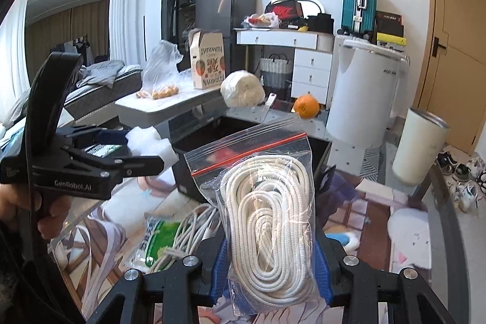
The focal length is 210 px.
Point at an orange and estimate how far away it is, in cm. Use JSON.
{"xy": [306, 105], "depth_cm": 48.0}
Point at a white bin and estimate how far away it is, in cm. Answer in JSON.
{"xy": [424, 133], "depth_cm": 25.0}
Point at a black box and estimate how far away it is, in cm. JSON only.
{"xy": [222, 127], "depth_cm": 31.6}
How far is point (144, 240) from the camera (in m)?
0.18
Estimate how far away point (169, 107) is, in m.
0.83
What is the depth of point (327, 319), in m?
0.15
